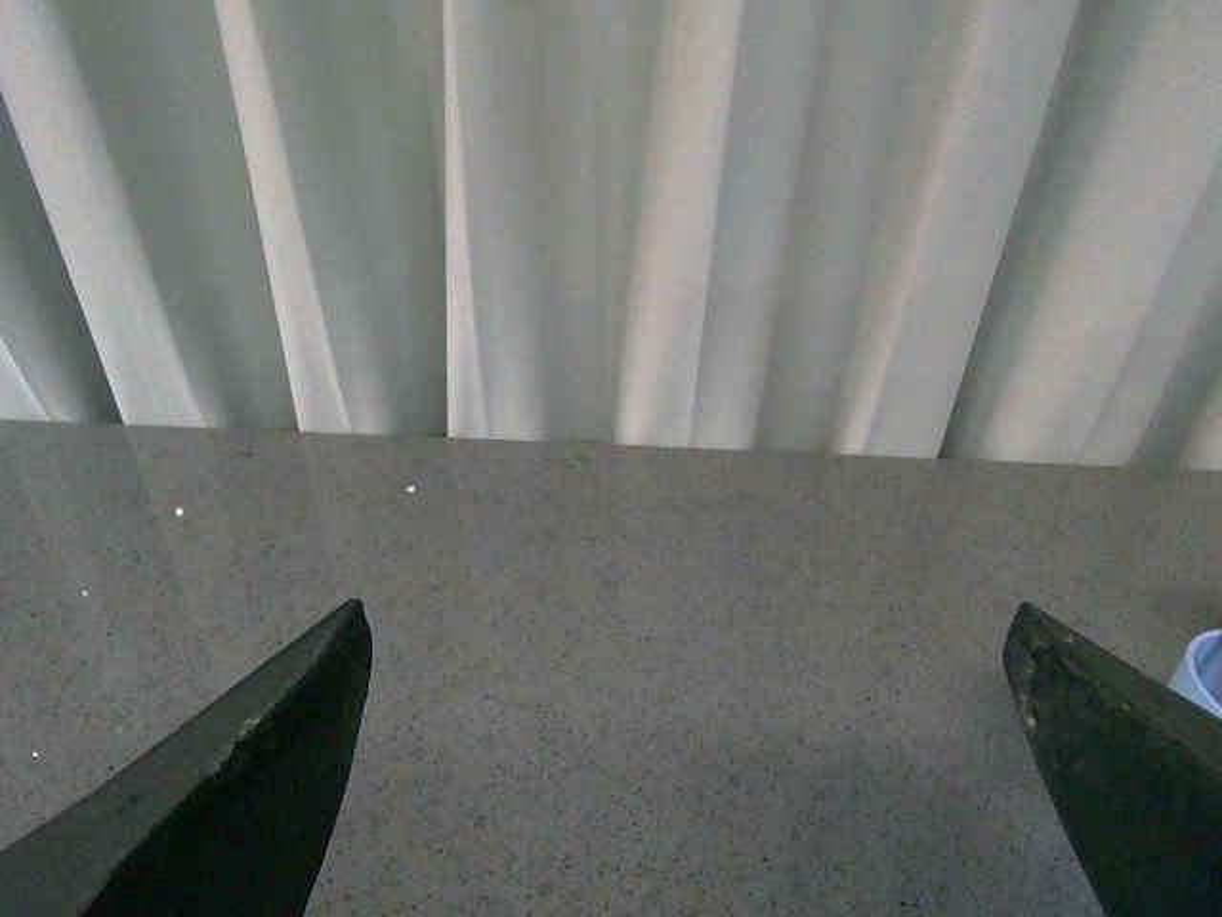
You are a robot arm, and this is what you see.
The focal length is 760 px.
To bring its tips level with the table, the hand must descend 26.7 centimetres.
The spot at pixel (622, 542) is 0.0 centimetres above the table.
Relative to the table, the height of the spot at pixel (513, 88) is 28.9 centimetres.
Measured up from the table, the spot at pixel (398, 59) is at 30.3 centimetres.
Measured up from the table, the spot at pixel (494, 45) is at 31.5 centimetres.
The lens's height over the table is 33.8 centimetres.
